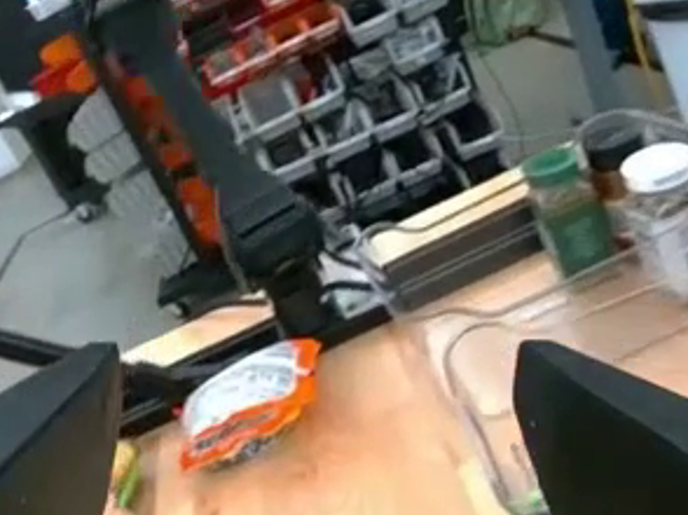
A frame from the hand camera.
Prompt: Suppose a light puff of air blows the white-lidded jar at (670, 207) slightly toward the camera's left. Do the white-lidded jar at (670, 207) and the green-capped bottle at (565, 207) end up closer together or further apart?
Response: closer together

Prompt: Sliding the white-lidded jar at (670, 207) straight sideways in the image until it meets the green-capped bottle at (565, 207), which direction would it travel: right or left?
Response: left

